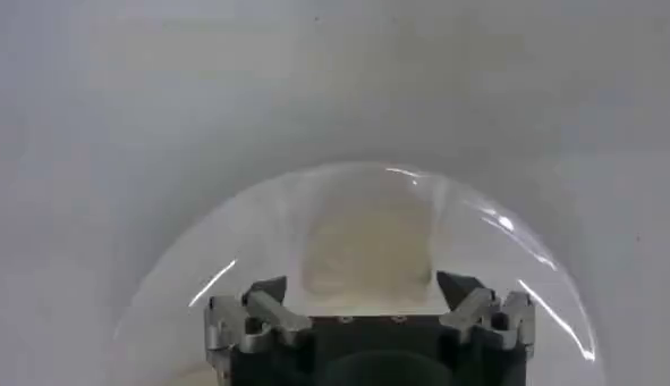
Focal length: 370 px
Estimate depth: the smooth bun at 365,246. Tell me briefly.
9.2 in, roughly.
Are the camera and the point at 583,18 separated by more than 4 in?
Yes
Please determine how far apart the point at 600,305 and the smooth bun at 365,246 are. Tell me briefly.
Estimated: 6.8 in.
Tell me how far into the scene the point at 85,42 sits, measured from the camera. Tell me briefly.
The camera is 9.5 in from the point at 85,42.
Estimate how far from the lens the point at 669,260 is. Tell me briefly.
About 9.9 in.
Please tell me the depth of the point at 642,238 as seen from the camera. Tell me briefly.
The camera is 9.8 in from the point at 642,238.
